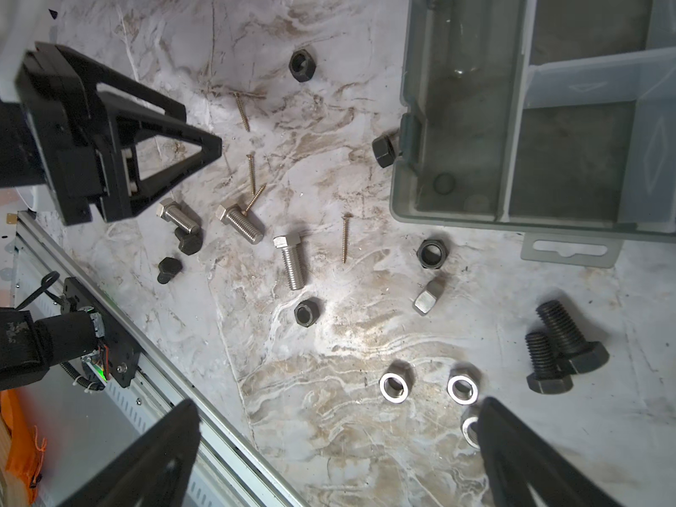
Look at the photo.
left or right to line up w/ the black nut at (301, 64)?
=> Left.
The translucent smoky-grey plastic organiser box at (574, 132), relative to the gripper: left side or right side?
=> Right.
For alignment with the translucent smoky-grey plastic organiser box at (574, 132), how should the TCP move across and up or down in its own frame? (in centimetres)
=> 15.2 centimetres to the right / 6.9 centimetres up.
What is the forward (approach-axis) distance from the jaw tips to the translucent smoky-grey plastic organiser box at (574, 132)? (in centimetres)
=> 13.0 centimetres.
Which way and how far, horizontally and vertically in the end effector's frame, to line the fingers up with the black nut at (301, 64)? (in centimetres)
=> 3.2 centimetres to the left / 11.4 centimetres up.
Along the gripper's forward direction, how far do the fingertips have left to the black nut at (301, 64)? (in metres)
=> 0.244 metres.
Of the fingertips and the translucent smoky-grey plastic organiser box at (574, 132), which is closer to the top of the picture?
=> The translucent smoky-grey plastic organiser box at (574, 132).
